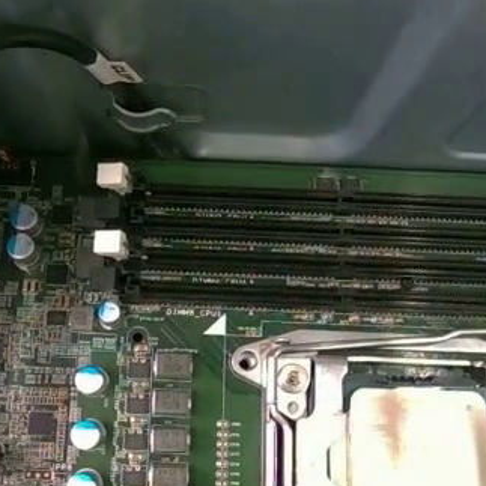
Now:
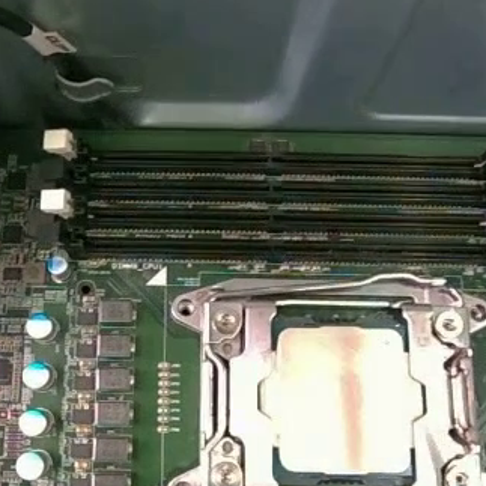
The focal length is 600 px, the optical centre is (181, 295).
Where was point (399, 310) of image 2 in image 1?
[482, 370]
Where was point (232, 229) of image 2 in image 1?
[297, 275]
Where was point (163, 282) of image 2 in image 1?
[222, 331]
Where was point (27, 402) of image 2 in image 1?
[73, 462]
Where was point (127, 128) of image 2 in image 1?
[183, 159]
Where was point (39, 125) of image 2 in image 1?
[84, 151]
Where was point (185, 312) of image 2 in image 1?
[246, 365]
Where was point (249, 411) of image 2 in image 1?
[317, 478]
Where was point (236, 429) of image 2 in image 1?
out of view
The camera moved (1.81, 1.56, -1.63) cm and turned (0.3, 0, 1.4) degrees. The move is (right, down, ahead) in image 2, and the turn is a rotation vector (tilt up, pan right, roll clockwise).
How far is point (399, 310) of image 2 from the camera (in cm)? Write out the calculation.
Match in image 1: (482, 370)
Lens distortion: small
Corrected for the turn = (482, 370) rotated by (-0.3, 0, -1.4) degrees = (484, 366)
Disparity in x = 484 - 399 = 85 px
Pixels from centre = 484 - 181 = 303 px
Depth = (focal length * move right - pixels from centre * move ahead) / disparity = (600 * 1.81 - 303 * (-1.63)) / 85 = (1086 - (-493.89)) / 85 = 1579.89 / 85 = 18.6 cm
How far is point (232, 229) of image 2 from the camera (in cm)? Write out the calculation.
Match in image 1: (297, 275)
Lens distortion: small
Corrected for the turn = (297, 275) rotated by (-0.3, 0, -1.4) degrees = (296, 275)
Disparity in x = 296 - 232 = 64 px
Pixels from centre = 296 - 181 = 115 px
Depth = (focal length * move right - pixels from centre * move ahead) / disparity = (600 * 1.81 - 115 * (-1.63)) / 64 = (1086 - (-187.45)) / 64 = 1273.45 / 64 = 19.9 cm
